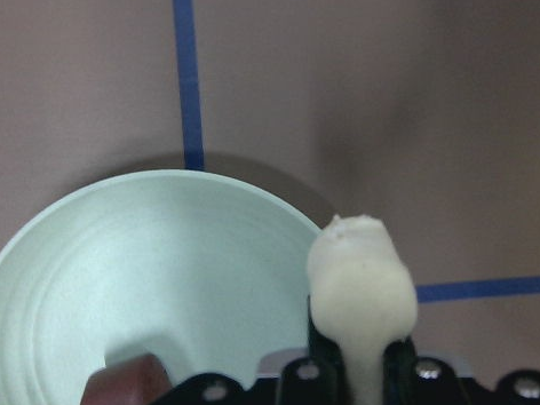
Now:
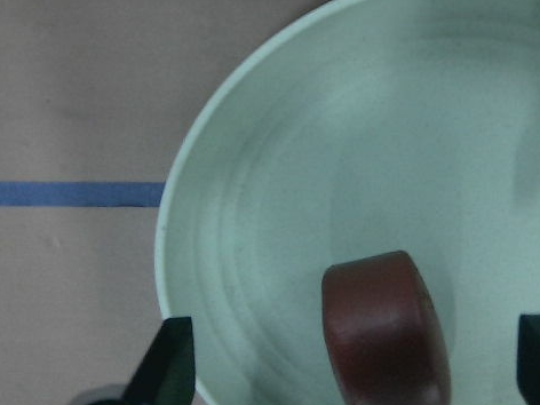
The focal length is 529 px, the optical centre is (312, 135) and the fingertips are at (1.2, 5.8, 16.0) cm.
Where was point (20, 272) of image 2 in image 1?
out of view
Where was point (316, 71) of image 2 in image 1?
[78, 233]
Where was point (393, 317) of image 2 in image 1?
[132, 398]
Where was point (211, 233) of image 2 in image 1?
[13, 351]
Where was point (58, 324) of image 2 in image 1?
out of view
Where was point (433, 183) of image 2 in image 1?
[169, 302]
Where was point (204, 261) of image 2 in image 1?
[9, 372]
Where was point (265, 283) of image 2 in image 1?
[60, 386]
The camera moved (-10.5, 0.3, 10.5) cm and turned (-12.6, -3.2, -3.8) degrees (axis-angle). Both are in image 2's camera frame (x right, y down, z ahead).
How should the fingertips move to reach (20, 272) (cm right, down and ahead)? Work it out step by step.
In image 1: out of view, so can't triangulate
Depth by eye ≈ 20.7 cm
Right of the camera = (x - centre x) × depth / focal length = (20 - 312) × 20.7 / 529 = -11.4 cm
Down from the camera = (y - centre y) × depth / focal length = (272 - 135) × 20.7 / 529 = 5.4 cm
Offset = (right, down, depth) - fingertips = (-11.4, 5.4, 20.7) - (1.2, 5.8, 16.0) = (-12.6, -0.4, 4.7) cm
Is that point where the fingertips would close? no
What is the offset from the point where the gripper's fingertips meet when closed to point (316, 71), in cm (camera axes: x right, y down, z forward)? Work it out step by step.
In image 1: (78, 233)
Lens distortion: small
Without the rotation = (78, 233) rotated by (12.6, 3.2, 3.8) degrees = (113, 101)
Shift in x = 113 - 316 = -203 px
Pixels from centre = 113 - 312 = -199 px
Depth = (focal length × move right - pixels from centre × move ahead) / shift = (529 × (-10.5) - (-199) × 10.5) / (-203) = (-5554.5 - (-2089.5)) / (-203) = -3465 / (-203) = 17.1 cm
Right of the camera = (x - centre x) × depth / focal length = (316 - 312) × 17.1 / 529 = 0.1 cm
Down from the camera = (y - centre y) × depth / focal length = (71 - 135) × 17.1 / 529 = -2.1 cm
Offset = (right, down, depth) - fingertips = (0.1, -2.1, 17.1) - (1.2, 5.8, 16.0) = (-1.1, -7.9, 1.1) cm
Is that point where the fingertips would close? no
